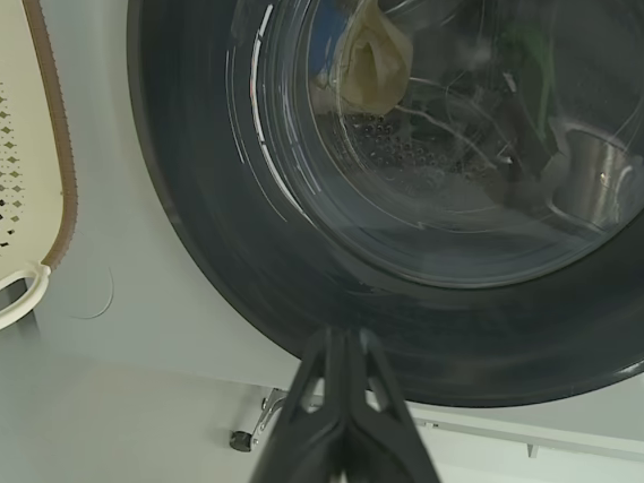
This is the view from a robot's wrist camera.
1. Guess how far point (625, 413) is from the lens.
approx. 45.2 cm
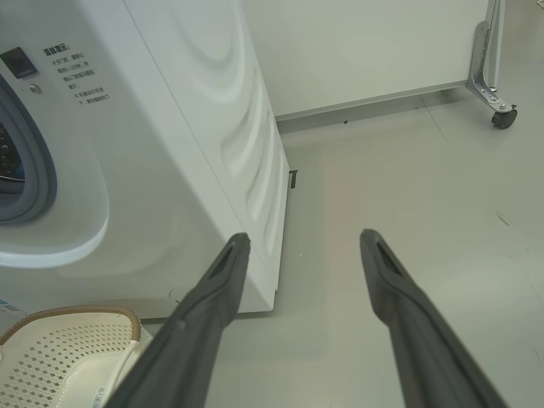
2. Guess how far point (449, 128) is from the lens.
approx. 76.0 cm
